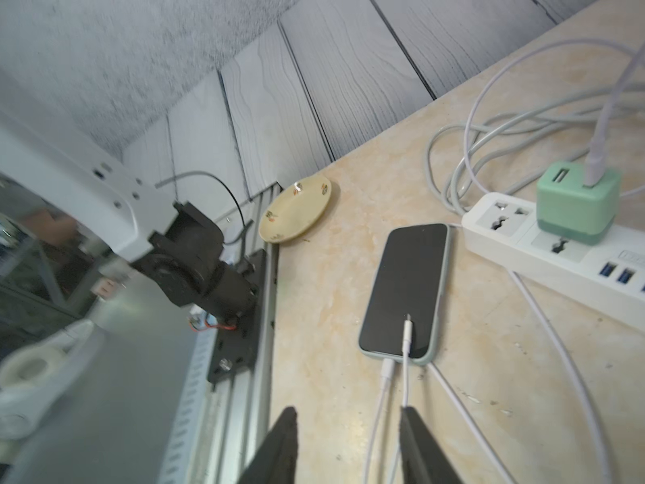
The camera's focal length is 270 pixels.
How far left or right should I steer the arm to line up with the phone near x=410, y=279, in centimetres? Right 5.6 cm.
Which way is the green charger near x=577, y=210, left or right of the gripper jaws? Right.
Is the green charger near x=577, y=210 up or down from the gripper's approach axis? Up.
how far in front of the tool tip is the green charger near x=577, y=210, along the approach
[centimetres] ~10.5 cm.
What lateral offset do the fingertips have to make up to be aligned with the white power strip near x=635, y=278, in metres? Right 0.173 m.
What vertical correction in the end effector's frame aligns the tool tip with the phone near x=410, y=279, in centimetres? Down 5.2 cm.
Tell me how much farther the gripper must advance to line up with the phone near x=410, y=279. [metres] ~0.167 m.
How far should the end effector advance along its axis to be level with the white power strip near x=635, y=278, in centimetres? ~8.1 cm.
